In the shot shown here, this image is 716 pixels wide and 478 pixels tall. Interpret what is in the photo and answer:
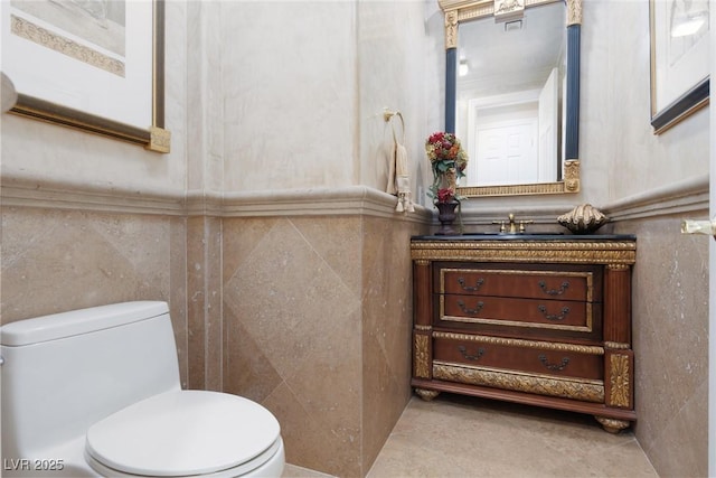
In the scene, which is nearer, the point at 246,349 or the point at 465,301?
the point at 246,349

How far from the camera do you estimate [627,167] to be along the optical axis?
5.52 feet

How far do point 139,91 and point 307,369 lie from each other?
3.87 feet

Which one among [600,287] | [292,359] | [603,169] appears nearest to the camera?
[292,359]

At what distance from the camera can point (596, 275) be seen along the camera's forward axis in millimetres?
1644

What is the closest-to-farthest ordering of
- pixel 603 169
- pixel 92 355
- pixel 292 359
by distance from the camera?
pixel 92 355, pixel 292 359, pixel 603 169

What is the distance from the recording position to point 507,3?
219cm

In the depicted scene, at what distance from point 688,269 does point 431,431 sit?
3.85 ft

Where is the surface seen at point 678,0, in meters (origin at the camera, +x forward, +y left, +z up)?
(1.18, -1.05, 0.78)

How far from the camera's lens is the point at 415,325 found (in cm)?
193

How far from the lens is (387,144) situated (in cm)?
161

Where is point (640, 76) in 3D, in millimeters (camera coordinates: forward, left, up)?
(1538, -1208, 694)

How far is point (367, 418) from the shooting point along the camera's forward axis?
1.33 m

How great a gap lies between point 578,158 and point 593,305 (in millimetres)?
907

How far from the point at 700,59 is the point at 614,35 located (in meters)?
1.11

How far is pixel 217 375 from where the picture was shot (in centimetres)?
148

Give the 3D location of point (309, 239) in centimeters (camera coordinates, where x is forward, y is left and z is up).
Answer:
(135, 18, 0)

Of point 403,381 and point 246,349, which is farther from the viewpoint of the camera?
point 403,381

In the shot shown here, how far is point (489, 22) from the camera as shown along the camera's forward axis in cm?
226

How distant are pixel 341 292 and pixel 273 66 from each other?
92 cm

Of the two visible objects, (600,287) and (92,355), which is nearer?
(92,355)

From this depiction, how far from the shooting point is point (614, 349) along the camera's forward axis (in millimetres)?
1573

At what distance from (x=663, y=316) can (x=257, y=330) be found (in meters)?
1.50
